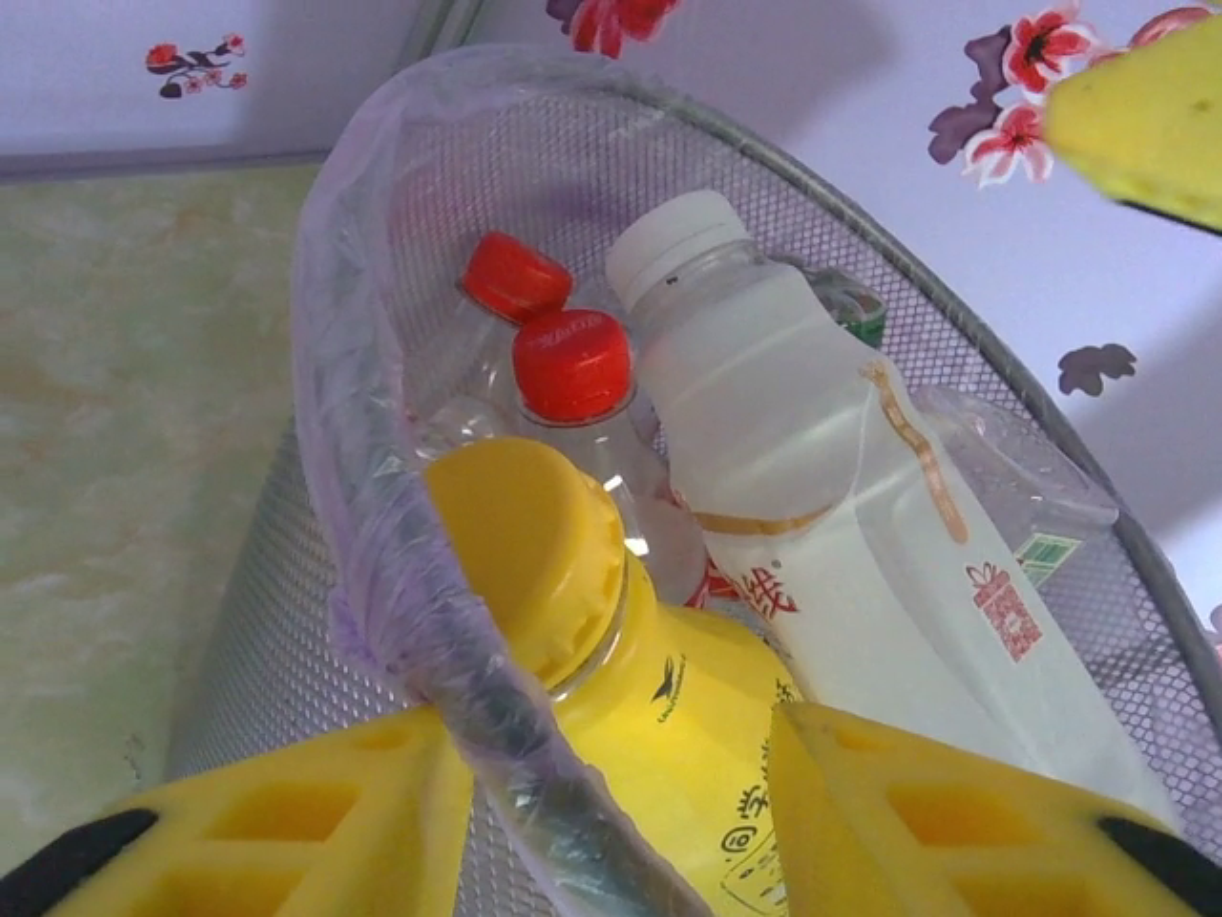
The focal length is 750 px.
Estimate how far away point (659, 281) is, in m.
0.201
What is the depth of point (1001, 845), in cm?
6.3
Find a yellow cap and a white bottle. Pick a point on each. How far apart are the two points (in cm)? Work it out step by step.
Yellow cap: at (537, 530), depth ≈ 11.1 cm
White bottle: at (833, 507), depth ≈ 17.0 cm
Difference across the image ≈ 6.1 cm
Depth difference = 17.0 - 11.1 = 5.9 cm
Total distance = √(difference across the image² + depth difference²) = √(6.1² + 5.9²) = 8.5 cm
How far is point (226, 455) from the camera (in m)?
0.385
